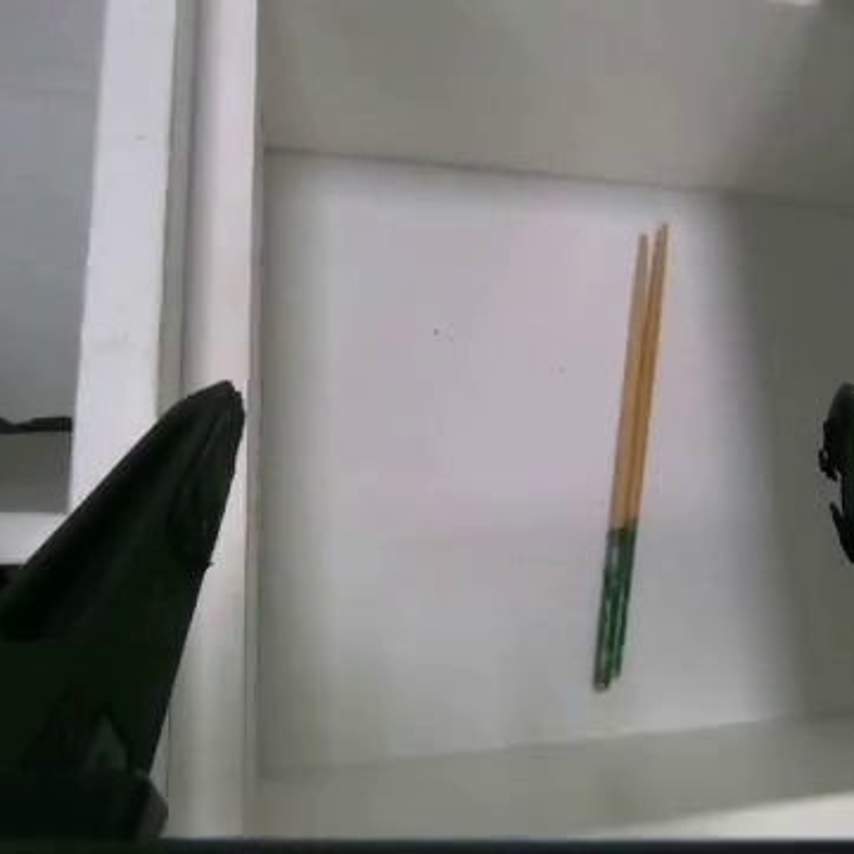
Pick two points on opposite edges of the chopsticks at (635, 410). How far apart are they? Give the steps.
True span ≈ 23.0 cm
Edges: (607, 687), (653, 234)
Span in the image = √((653 - 607)² + (687 - 234)²) = 455 px
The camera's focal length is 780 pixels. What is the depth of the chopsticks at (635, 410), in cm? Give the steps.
Depth = focal length × true span / span in the image = 780 × 23.0 / 455 = 39.4 cm
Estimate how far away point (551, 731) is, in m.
0.340
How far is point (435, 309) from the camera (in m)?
0.378
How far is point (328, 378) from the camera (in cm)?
36.0
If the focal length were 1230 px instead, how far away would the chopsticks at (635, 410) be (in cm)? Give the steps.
Depth = focal length × true span / span in the image = 1230 × 23.0 / 455 = 62.2 cm
